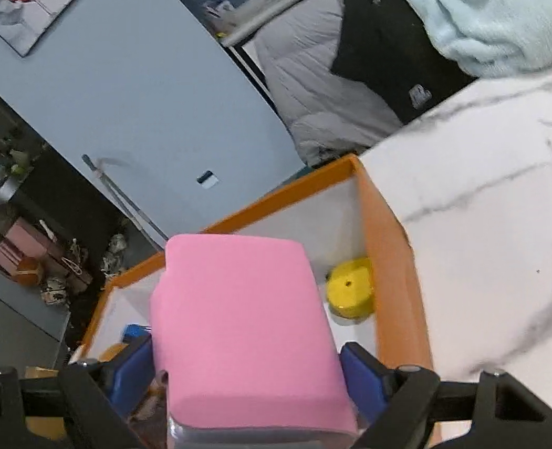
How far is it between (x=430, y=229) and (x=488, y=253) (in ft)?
0.215

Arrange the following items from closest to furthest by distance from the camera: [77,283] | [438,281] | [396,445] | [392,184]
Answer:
[396,445] → [438,281] → [392,184] → [77,283]

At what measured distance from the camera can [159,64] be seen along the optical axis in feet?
5.135

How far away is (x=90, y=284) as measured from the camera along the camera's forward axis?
104.42 inches

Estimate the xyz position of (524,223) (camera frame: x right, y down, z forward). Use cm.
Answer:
(20.4, -0.5, 27.6)

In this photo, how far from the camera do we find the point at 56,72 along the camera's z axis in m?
1.473

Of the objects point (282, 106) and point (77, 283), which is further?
point (77, 283)

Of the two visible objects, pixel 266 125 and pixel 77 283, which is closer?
pixel 266 125

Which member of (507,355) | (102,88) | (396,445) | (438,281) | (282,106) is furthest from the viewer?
(102,88)

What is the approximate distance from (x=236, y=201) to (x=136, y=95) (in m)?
0.728

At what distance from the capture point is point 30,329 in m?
2.259

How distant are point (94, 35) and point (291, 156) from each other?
1093 millimetres

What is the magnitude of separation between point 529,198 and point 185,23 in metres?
1.584

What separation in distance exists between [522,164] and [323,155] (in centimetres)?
56.8

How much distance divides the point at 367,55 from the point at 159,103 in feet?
4.033

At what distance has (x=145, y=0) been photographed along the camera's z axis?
1.399 metres

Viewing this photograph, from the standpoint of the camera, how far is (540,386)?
0.624ft

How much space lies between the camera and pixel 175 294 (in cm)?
13.2

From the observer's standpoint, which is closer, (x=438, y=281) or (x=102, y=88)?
(x=438, y=281)

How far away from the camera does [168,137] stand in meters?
1.750

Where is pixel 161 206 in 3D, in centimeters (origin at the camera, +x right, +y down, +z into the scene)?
(-57.6, -9.3, 192.6)

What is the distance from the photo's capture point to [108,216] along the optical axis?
318.6 cm

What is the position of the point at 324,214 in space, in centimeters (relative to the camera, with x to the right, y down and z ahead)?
(3.9, -0.8, 31.5)
